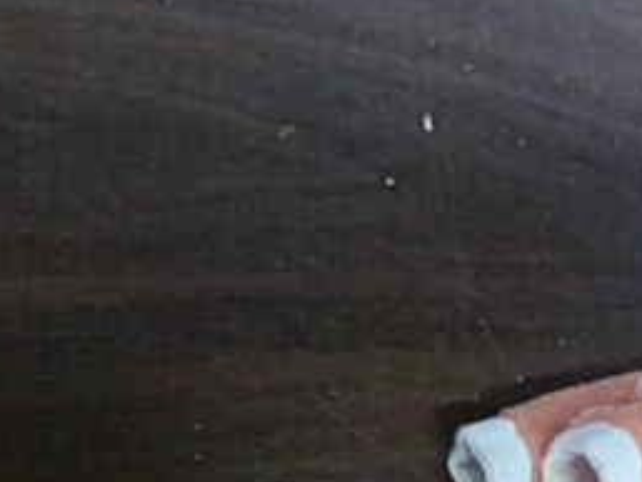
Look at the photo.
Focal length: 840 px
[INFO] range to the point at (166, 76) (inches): 7.9
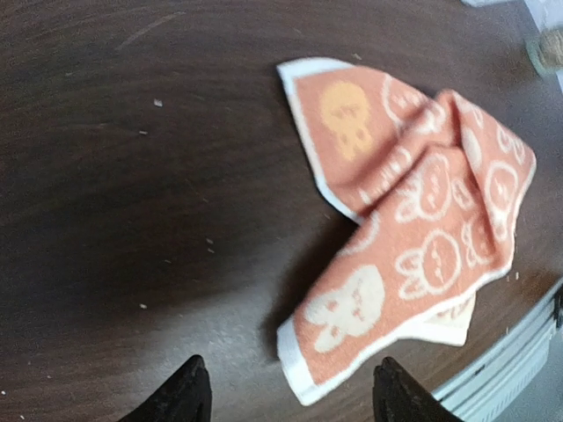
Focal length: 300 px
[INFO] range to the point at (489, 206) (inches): 8.1
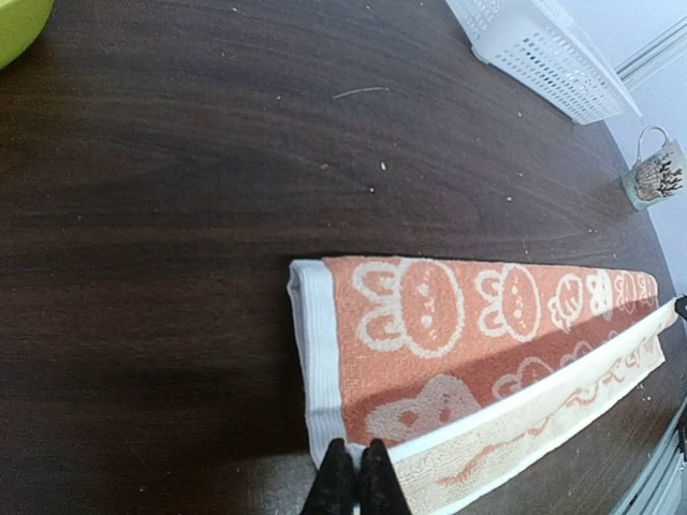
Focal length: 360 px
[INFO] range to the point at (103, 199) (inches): 4.7
